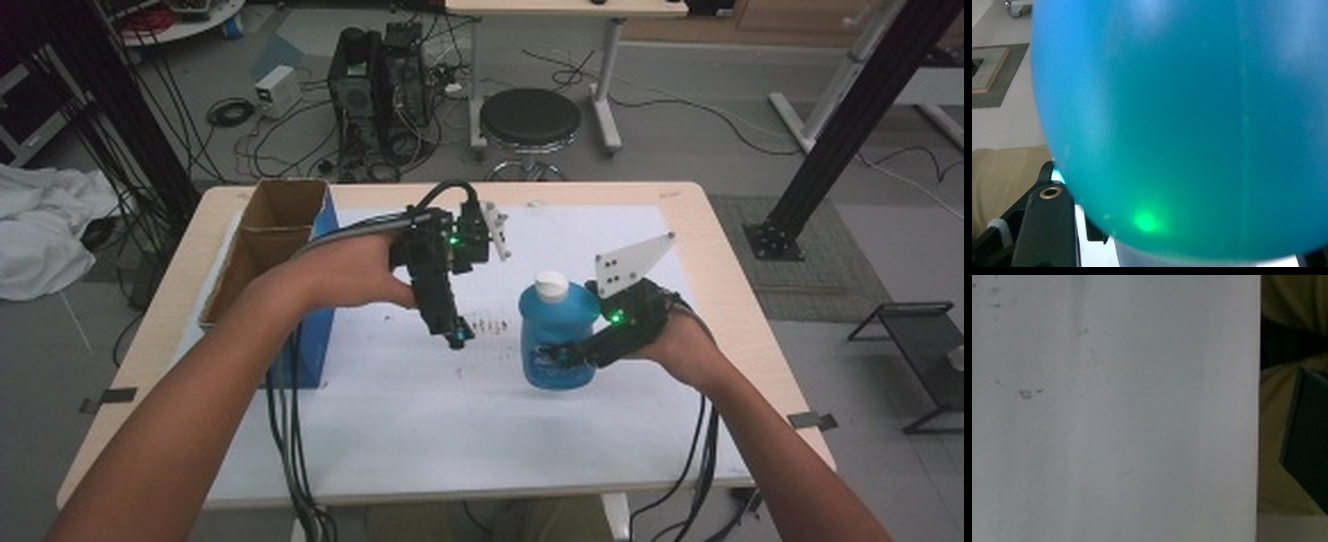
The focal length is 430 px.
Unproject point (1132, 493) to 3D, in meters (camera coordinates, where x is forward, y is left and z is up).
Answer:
(0.309, 0.014, -0.059)

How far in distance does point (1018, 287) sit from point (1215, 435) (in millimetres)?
170

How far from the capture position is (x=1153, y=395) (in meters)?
0.306

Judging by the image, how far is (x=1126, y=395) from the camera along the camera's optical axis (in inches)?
11.89

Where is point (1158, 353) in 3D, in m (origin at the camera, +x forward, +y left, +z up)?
(0.304, -0.005, 0.038)

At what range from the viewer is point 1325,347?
0.546m

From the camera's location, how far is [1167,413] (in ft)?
1.014

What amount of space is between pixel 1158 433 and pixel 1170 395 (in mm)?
27

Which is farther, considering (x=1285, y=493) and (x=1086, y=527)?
(x=1285, y=493)

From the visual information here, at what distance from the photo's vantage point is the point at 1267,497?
0.473m

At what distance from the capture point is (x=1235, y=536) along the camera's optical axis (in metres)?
0.327

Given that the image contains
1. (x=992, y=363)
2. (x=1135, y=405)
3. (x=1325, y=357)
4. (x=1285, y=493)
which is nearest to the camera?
(x=992, y=363)

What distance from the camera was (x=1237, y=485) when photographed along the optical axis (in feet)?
1.063

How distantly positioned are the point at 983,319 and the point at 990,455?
9.4 centimetres

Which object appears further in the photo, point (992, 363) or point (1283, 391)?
point (1283, 391)

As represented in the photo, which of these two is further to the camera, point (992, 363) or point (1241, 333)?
point (1241, 333)

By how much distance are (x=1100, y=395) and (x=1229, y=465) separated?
0.102 metres

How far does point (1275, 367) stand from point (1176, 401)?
0.861ft

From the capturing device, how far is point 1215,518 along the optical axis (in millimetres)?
323

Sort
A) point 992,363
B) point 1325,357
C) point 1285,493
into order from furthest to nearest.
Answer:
1. point 1325,357
2. point 1285,493
3. point 992,363

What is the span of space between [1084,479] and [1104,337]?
3.90 inches

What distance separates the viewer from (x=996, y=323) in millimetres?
279

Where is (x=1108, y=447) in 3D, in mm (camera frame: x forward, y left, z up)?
(303, 30, -27)
